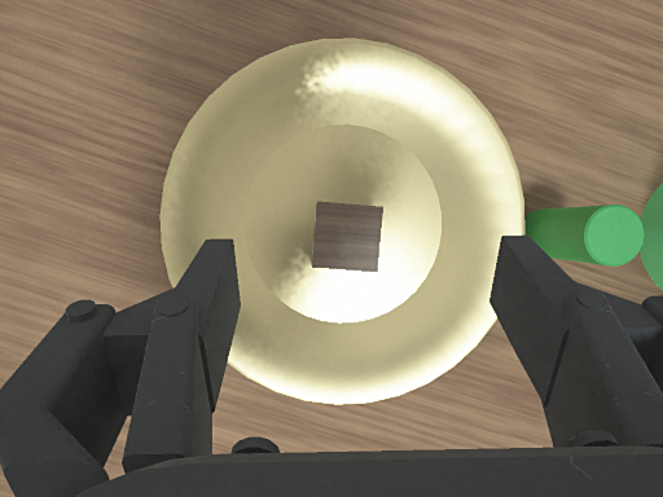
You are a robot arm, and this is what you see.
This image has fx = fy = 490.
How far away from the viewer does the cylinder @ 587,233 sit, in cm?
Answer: Approx. 23.0 centimeters.
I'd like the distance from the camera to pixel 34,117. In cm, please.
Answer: Approx. 28.7 centimeters.
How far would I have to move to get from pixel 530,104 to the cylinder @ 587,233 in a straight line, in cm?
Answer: Approx. 10.7 centimeters.
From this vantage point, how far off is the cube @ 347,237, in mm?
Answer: Approx. 260 millimeters.
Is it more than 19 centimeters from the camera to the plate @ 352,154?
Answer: Yes.
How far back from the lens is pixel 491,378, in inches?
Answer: Approx. 12.1 inches.
